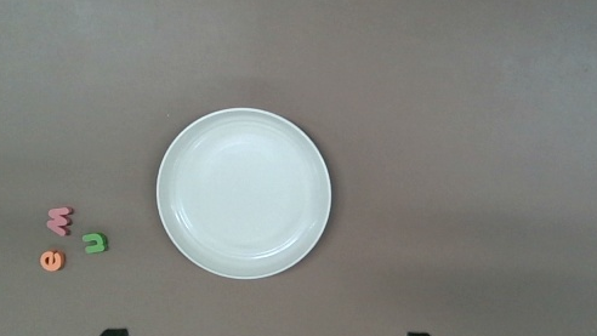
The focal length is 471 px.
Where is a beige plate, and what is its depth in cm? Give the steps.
Position in the image: (243, 194)
Edges: (156, 194), (331, 194)
Apparent size = 331 - 156 = 175 px
Real size ~ 20.0 cm
Depth = focal length * real size / apparent size = 471 * 20.0 / 175 = 53.8 cm
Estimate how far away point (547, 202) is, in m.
0.551
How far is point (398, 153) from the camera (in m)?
0.548
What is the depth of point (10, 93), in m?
0.549
